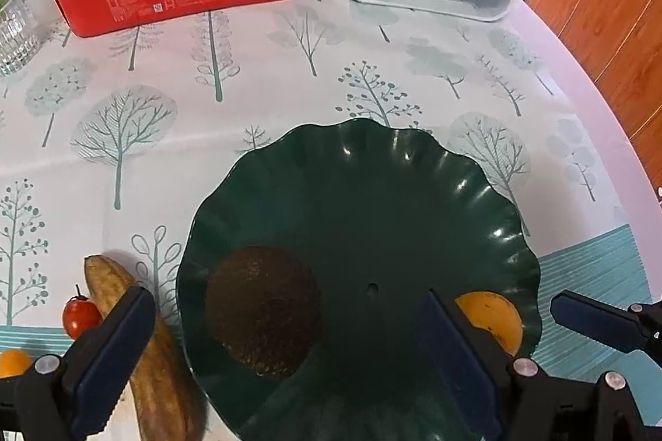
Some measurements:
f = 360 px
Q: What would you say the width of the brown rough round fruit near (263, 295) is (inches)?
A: It measures about 2.5 in.
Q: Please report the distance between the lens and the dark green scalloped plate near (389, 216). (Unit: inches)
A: 9.5 in from the camera.
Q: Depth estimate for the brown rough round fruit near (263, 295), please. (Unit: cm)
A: Roughly 16.8 cm.
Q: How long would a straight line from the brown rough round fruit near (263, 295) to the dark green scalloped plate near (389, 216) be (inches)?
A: They're about 4.6 in apart.
